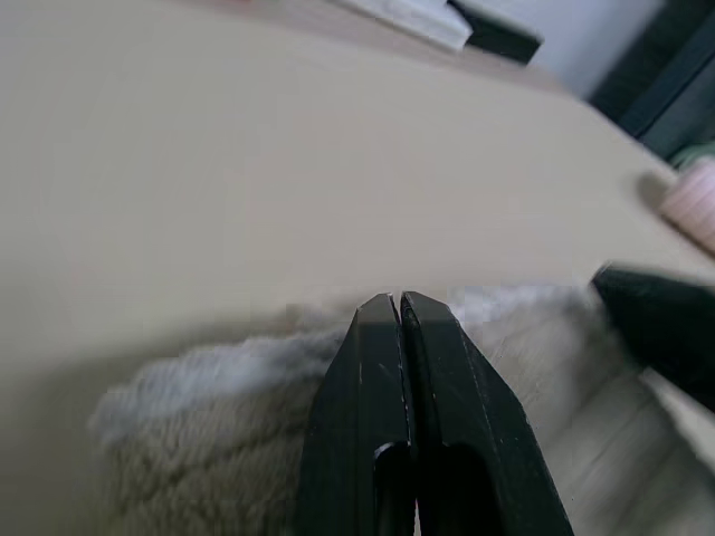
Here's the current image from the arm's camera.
**Question:** Tell me how far into the scene the spot at 620,418 sits, measured from the camera.
**Answer:** It's about 12.7 cm away.

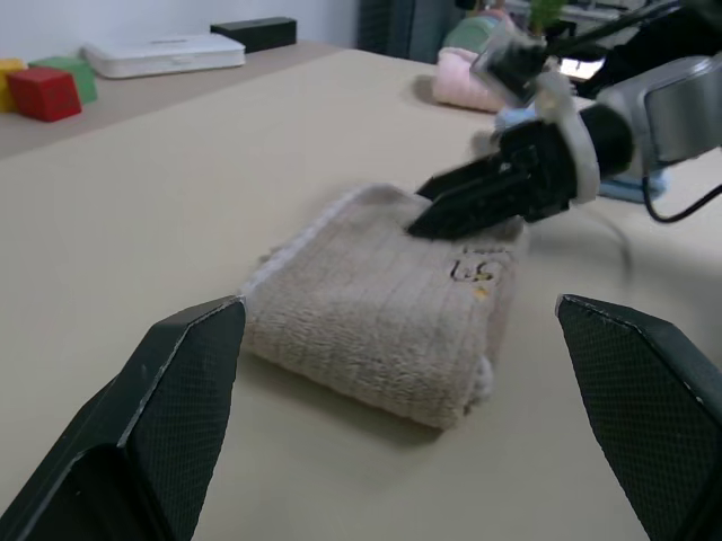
**Question:** Tell me how far into the scene the spot at 601,417 sits, measured from the camera.
**Answer:** It's about 8.4 cm away.

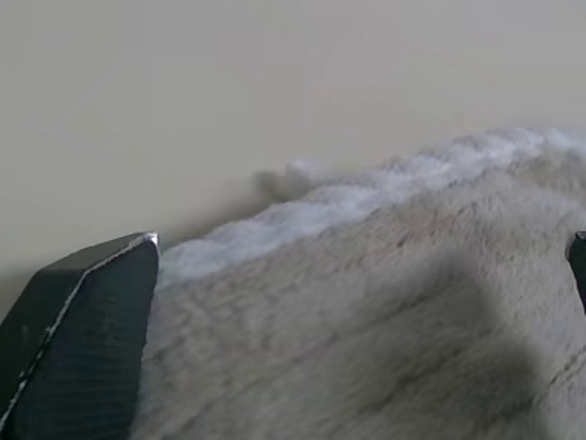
**Question:** Tell me how far into the scene the spot at 505,153 sits, measured from the camera.
**Answer:** It's about 15.7 cm away.

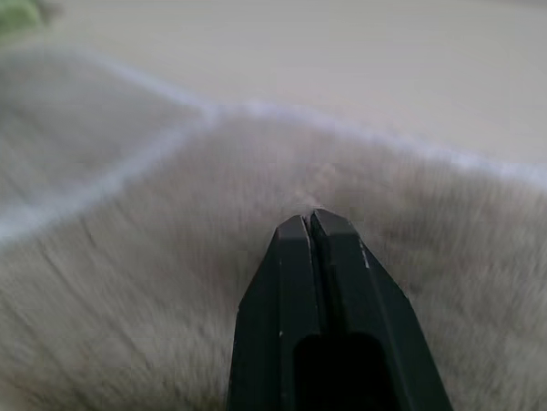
**Question:** Tell me how far into the scene the spot at 207,269 sits, measured from the camera.
**Answer:** It's about 9.5 cm away.

